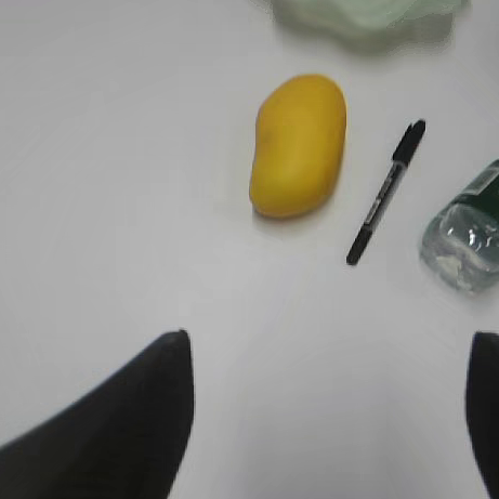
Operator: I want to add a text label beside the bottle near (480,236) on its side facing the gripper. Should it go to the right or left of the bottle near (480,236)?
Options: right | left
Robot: left
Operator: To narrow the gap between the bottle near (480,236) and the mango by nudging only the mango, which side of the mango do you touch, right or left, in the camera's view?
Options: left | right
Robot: left
